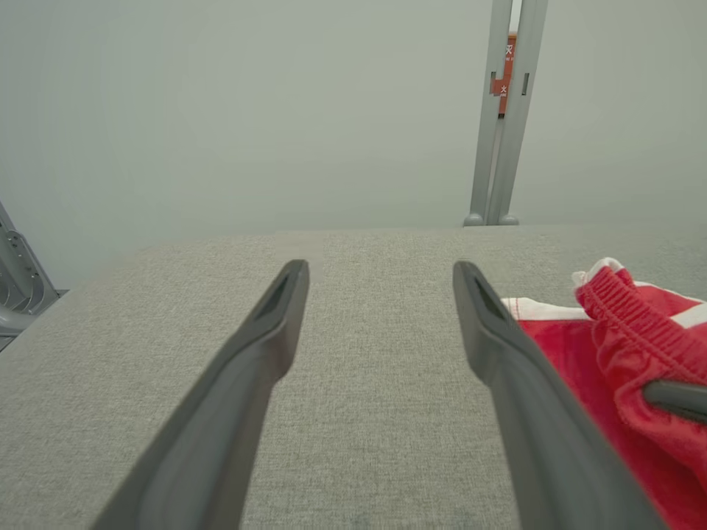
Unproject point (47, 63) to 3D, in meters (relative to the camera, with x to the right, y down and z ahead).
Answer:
(-0.522, -0.344, 0.601)

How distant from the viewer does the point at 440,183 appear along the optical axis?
689mm

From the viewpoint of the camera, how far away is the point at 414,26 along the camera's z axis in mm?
548

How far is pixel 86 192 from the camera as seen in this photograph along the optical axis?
733 millimetres

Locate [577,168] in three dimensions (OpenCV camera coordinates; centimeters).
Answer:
(41.9, -18.0, 64.8)

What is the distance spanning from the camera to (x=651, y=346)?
0.158m

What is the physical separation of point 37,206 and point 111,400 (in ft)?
2.448

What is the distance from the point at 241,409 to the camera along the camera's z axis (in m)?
0.066

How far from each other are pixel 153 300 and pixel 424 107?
0.516m

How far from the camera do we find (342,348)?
25.9 centimetres

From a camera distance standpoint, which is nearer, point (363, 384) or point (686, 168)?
point (363, 384)

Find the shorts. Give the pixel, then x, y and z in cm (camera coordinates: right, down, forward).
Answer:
(671,346), at (14.2, 3.7, 15.2)

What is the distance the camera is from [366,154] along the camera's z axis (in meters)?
0.666

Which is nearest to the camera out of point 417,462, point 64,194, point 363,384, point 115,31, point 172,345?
point 417,462

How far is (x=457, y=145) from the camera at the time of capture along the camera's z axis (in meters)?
0.647

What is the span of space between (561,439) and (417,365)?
0.612 ft

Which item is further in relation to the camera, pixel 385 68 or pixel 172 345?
pixel 385 68

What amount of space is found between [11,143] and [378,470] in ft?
2.944
